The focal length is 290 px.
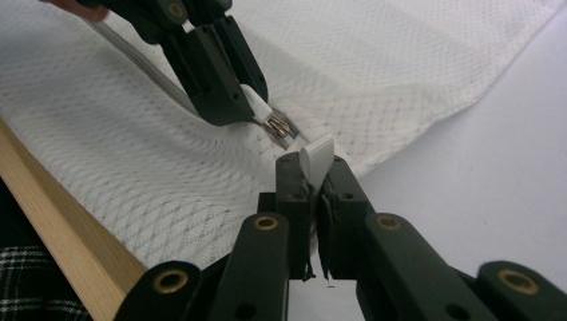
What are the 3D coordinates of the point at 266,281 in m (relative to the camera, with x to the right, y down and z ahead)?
(-0.003, 0.022, 0.053)

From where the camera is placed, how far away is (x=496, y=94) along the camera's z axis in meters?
0.225

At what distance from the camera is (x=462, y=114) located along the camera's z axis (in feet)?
0.699

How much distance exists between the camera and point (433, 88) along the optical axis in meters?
0.209

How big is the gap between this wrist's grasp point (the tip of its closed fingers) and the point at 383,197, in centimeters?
8.6

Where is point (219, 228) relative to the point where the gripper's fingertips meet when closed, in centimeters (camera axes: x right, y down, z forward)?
(-3.8, 2.5, 2.4)

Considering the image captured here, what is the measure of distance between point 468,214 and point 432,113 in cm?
6.9

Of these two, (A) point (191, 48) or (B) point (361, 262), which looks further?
(A) point (191, 48)

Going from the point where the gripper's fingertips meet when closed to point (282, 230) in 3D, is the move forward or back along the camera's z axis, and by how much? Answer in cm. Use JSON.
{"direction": "back", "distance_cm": 4.5}

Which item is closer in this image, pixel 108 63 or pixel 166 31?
pixel 166 31

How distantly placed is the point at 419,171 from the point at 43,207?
232 millimetres

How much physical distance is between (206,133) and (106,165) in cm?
6.3

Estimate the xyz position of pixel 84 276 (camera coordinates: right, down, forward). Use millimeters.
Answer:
(-106, 62, 154)

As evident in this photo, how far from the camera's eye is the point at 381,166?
18.8 cm

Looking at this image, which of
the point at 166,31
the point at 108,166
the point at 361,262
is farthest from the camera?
the point at 108,166

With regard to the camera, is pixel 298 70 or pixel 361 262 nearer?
pixel 361 262

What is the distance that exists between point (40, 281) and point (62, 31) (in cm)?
19.1

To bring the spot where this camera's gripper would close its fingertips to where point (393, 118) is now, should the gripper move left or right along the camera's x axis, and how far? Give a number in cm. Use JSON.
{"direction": "right", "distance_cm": 6.3}

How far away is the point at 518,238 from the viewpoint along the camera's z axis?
167 mm

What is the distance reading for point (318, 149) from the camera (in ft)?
0.288

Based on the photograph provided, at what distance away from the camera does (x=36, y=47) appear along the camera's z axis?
224mm

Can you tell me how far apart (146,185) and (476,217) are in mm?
194

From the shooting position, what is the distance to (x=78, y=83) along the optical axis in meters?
0.210

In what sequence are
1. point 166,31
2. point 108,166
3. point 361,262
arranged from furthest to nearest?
point 108,166
point 166,31
point 361,262

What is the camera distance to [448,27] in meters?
0.265

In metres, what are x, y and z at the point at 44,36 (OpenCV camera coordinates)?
(-0.190, -0.099, 0.231)

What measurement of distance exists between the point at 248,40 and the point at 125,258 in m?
0.181
